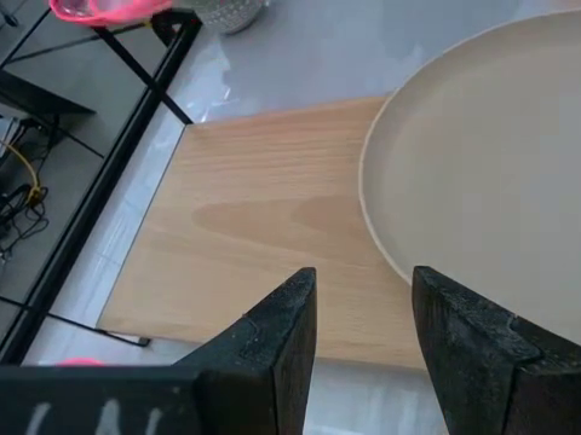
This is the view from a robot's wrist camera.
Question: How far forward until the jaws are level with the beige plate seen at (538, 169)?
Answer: Close to 12.0 cm.

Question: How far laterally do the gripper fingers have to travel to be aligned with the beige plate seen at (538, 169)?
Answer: That's 10.6 cm to the right.

